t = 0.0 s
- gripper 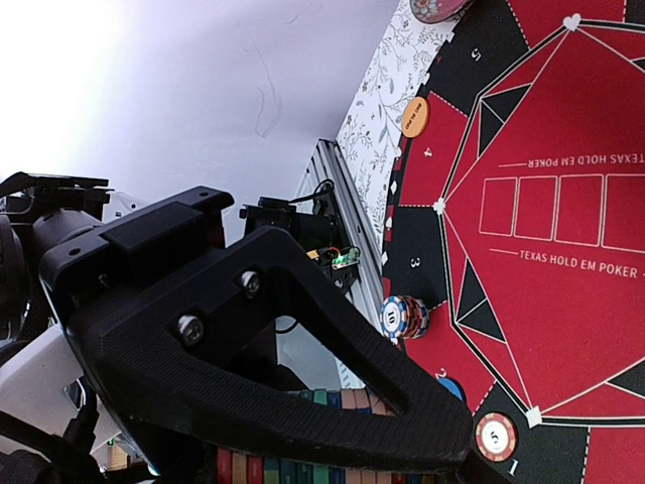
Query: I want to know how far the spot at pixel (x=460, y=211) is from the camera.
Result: approximately 290 mm
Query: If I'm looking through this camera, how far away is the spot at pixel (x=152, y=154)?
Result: approximately 594 mm
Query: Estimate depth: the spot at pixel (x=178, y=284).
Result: approximately 76 mm
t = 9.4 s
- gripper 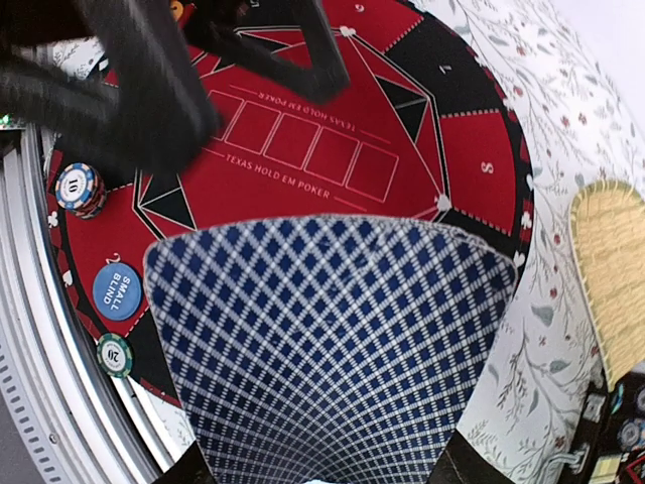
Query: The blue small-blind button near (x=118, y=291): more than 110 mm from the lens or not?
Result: yep
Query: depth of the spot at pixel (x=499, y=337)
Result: approximately 276 mm
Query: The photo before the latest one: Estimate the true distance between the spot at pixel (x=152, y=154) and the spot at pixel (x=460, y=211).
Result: approximately 563 mm
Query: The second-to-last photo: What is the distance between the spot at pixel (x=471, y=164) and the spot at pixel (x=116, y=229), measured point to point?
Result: approximately 280 mm
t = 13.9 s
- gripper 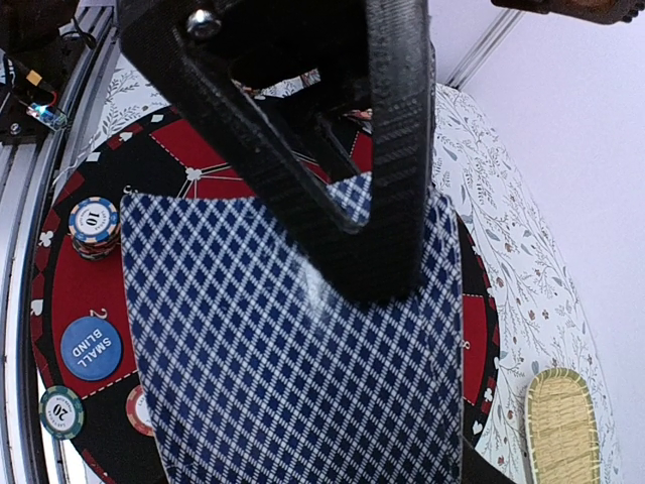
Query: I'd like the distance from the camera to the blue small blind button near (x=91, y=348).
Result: approximately 201 mm
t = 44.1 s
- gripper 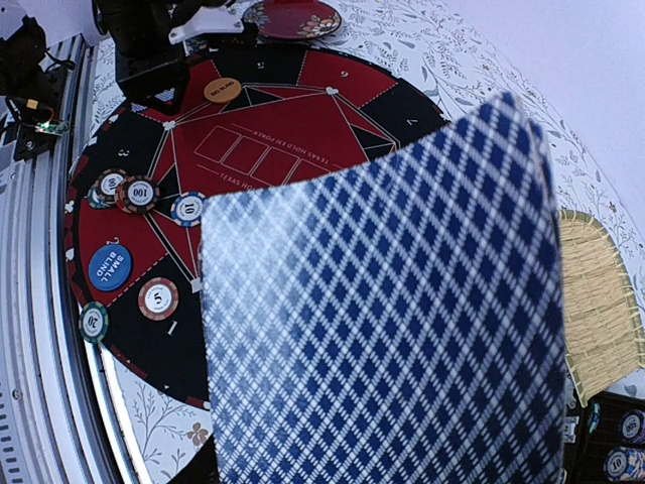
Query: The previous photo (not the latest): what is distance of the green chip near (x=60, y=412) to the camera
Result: approximately 170 mm
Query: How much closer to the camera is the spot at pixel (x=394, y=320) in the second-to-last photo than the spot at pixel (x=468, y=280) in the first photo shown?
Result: 206 mm
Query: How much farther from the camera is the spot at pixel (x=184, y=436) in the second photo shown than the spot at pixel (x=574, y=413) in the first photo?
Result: 76 mm
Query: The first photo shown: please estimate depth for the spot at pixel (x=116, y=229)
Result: approximately 80 mm
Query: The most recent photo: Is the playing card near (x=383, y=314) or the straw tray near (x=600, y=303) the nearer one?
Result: the playing card
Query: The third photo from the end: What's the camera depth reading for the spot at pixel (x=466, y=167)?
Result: approximately 297 mm
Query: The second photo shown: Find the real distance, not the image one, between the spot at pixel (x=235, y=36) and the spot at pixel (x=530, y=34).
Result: approximately 434 mm
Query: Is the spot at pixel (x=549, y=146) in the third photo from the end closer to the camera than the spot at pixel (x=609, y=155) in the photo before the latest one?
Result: yep
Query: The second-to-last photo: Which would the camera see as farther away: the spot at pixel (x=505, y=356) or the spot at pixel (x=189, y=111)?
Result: the spot at pixel (x=505, y=356)
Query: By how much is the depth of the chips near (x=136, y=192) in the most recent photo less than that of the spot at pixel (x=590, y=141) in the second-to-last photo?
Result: 157 mm
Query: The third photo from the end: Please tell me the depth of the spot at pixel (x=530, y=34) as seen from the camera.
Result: approximately 348 mm
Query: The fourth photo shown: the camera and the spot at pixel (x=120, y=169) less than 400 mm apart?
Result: yep
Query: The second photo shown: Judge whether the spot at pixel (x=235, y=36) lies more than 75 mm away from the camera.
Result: yep
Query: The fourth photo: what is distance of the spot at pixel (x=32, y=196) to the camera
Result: approximately 312 mm
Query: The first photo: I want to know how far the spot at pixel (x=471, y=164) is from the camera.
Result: approximately 280 mm
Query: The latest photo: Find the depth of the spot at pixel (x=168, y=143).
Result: approximately 355 mm
